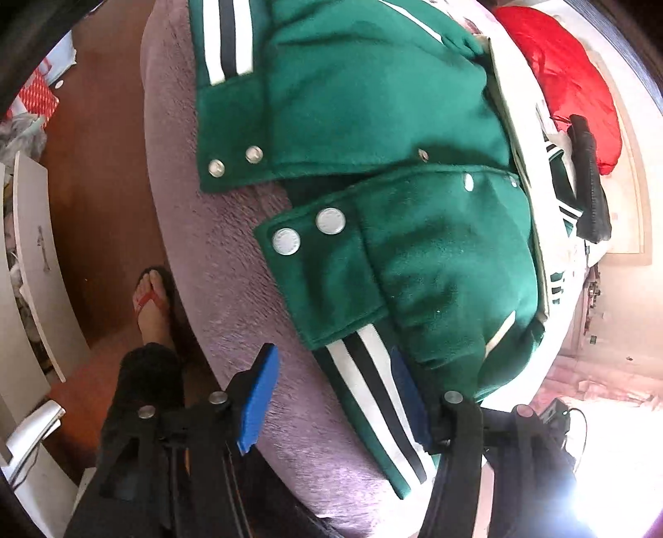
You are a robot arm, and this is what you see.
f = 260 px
pixel <140, 247> depth from viewpoint (centimetres):
50.6
farther object (pixel <148, 423> | pixel <131, 300>):
pixel <131, 300>
pixel <144, 306> z-depth (centimetres):
47.8
